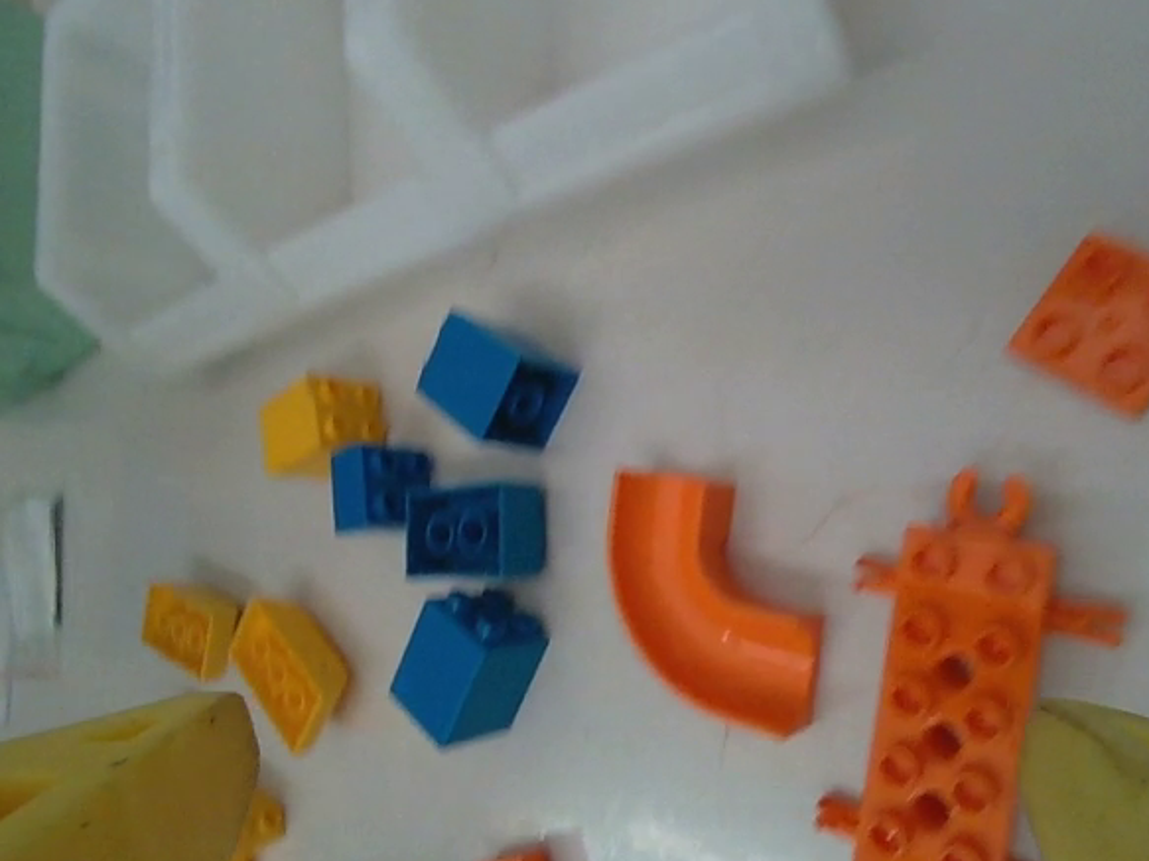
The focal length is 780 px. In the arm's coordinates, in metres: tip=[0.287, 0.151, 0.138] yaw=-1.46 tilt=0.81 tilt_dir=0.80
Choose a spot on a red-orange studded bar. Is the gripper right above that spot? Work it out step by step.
Red-orange studded bar: pixel (946, 724)
Going straight down, the gripper lands at: (890, 646)
Gap right in the picture ≈ 0.011 m
Gap up in the picture ≈ -0.017 m
Picture right, in the arm's axes = (cos(yaw), sin(yaw)) = (cos(-1.46), sin(-1.46)) = (0.111, -0.994)
Picture up, in the arm's axes = (-sin(yaw), cos(yaw)) = (0.994, 0.111)
Move = gap right × picture right + gap up × picture up = 0.011 × (0.111, -0.994) + (-0.017) × (0.994, 0.111) = (-0.016, -0.013) m
Target = tip + move = (0.287, 0.151) + (-0.016, -0.013) = (0.271, 0.138) m
Length of the move = √((-0.016)² + (-0.013)²) = 0.021 m
Lined up (within 0.02 m)? 0.021 ≥ 0.02, so no
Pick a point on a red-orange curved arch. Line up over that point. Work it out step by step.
Red-orange curved arch: pixel (700, 605)
Going straight down, the gripper lands at: (890, 646)
Gap right in the picture ≈ -0.055 m
Gap up in the picture ≈ 0.007 m
Picture right, in the arm's axes = (cos(yaw), sin(yaw)) = (cos(-1.46), sin(-1.46)) = (0.111, -0.994)
Picture up, in the arm's axes = (-sin(yaw), cos(yaw)) = (0.994, 0.111)
Move = gap right × picture right + gap up × picture up = -0.055 × (0.111, -0.994) + 0.007 × (0.994, 0.111) = (0.001, 0.055) m
Target = tip + move = (0.287, 0.151) + (0.001, 0.055) = (0.288, 0.206) m
Length of the move = √(0.001² + 0.055²) = 0.055 m
Lined up before moving (within 0.02 m)? 0.055 ≥ 0.02, so no
